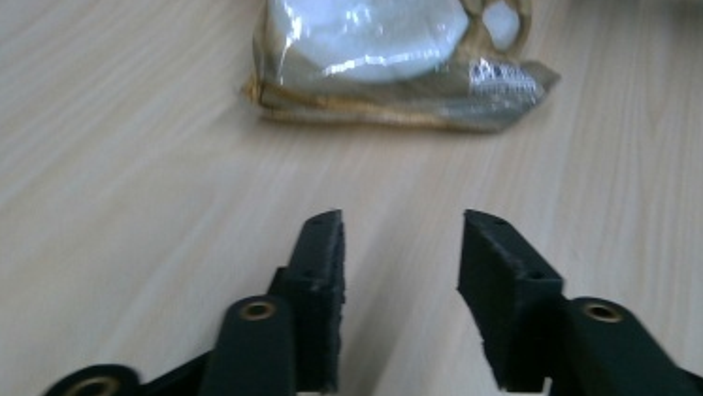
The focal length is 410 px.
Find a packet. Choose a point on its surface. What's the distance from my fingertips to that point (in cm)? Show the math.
Where the fingertips would meet: at (402, 246), depth ≈ 11.4 cm
Packet: at (374, 57), depth ≈ 16.8 cm
Forward = object depth - fingertip depth = 16.8 - 11.4 = 5.4 cm
Right of the fingertips ≈ -0.7 cm
Down from the fingertips ≈ -7.4 cm
Distance = sqrt(forward^2 + right^2 + down^2) = sqrt(5.4^2 + (-0.7)^2 + (-7.4)^2) = 9.2 cm
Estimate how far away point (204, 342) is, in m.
0.129
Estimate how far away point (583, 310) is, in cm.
7.0
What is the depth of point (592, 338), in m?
0.063
